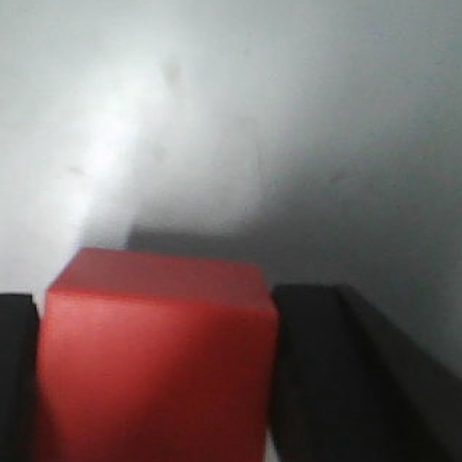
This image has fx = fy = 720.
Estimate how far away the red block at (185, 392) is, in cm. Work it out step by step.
Real size ≈ 3.2 cm
Edge pixels: (39, 380), (267, 399)
Apparent size = sqrt((267 - 39)^2 + (399 - 380)^2) = 229 px
Distance from the camera = focal length * real size / apparent size = 720 * 3.2 / 229 = 10.1 cm
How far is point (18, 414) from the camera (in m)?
0.091
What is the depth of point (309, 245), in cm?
17.0
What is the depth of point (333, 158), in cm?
17.1
